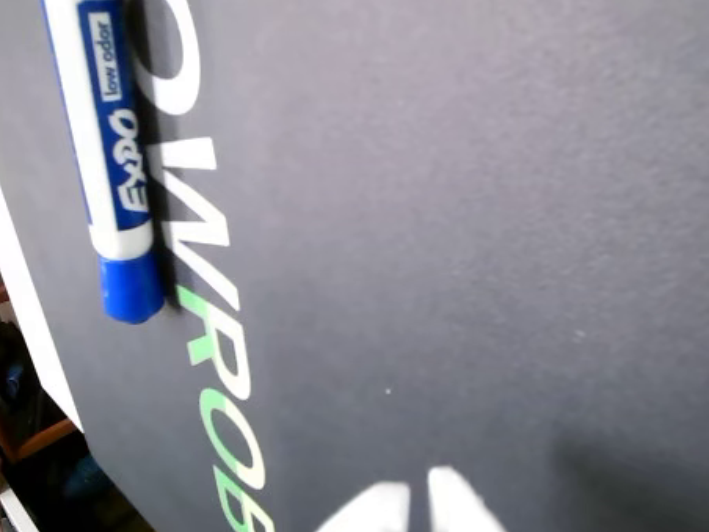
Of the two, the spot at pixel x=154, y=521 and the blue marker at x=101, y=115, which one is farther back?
spot at pixel x=154, y=521
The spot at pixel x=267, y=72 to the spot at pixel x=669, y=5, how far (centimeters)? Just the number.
7.7
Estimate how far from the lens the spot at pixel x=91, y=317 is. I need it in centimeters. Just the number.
26.8
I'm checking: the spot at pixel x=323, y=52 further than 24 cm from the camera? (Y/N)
N.
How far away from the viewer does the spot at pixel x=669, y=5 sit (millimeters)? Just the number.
58
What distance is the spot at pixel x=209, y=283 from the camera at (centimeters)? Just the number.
16.7
